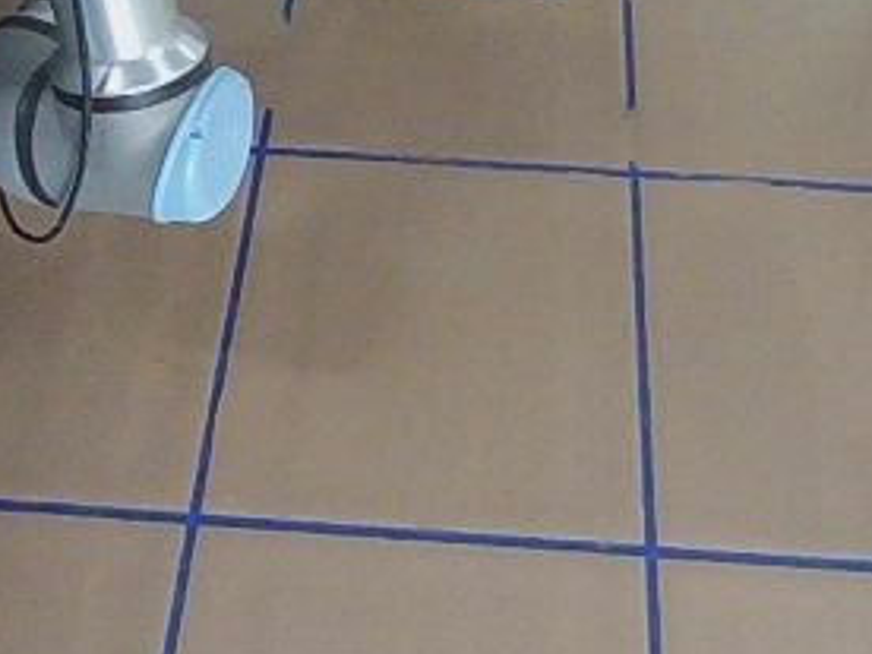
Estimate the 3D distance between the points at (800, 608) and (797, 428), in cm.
16.6
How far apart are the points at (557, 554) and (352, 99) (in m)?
0.544
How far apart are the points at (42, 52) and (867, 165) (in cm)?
85.1
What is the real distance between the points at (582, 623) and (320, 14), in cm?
73.6
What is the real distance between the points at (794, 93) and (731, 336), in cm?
32.8
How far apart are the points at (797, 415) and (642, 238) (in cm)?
23.0
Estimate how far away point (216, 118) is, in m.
0.828
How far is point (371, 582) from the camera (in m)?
0.994
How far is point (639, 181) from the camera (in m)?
1.232
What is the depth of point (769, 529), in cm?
102.1
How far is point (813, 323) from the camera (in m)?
1.136
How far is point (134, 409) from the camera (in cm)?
108.4
